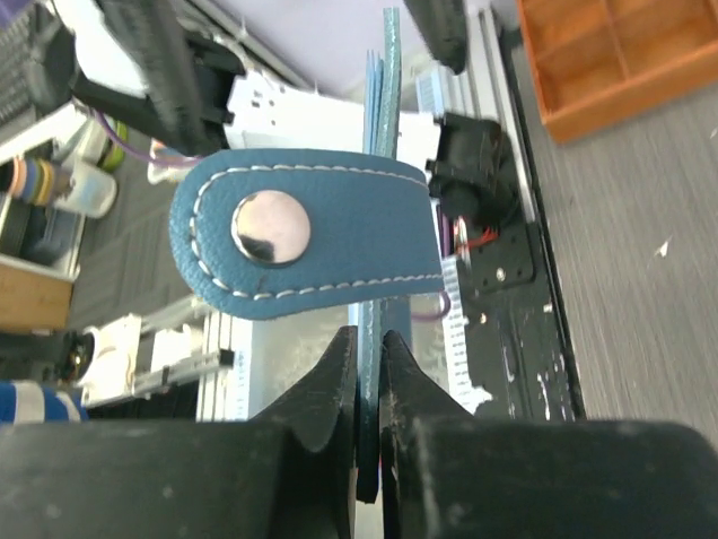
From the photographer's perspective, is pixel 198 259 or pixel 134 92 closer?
pixel 198 259

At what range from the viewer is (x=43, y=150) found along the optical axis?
11.031 ft

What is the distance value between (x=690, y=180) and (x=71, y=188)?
11.690 feet

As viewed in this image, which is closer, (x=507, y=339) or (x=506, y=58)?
(x=507, y=339)

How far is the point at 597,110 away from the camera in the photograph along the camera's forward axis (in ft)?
1.62

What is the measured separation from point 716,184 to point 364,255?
47.8cm

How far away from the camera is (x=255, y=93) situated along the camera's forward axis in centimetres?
44.7

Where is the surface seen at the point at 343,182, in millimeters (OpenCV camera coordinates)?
(-3, -16, 93)

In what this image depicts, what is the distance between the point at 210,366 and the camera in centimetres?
78.3

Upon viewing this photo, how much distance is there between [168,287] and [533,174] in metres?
2.37

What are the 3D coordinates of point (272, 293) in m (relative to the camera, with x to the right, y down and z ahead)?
(-0.014, 0.004, 0.083)

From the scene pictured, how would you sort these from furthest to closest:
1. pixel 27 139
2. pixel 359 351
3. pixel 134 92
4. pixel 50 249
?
pixel 50 249, pixel 27 139, pixel 134 92, pixel 359 351

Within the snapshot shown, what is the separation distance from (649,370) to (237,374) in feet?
1.86

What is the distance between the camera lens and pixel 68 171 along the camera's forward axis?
322.9 centimetres

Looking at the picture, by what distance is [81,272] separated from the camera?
11.191ft

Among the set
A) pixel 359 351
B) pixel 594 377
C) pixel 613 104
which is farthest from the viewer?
pixel 613 104

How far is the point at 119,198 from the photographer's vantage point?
338.4cm

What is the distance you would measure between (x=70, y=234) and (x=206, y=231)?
403.9 centimetres

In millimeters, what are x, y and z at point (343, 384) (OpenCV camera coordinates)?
(-3, 22, 95)

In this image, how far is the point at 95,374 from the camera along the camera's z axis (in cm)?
92.4

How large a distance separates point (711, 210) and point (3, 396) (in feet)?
3.45

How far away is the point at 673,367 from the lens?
41.1 centimetres

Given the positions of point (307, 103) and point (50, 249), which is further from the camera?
point (50, 249)
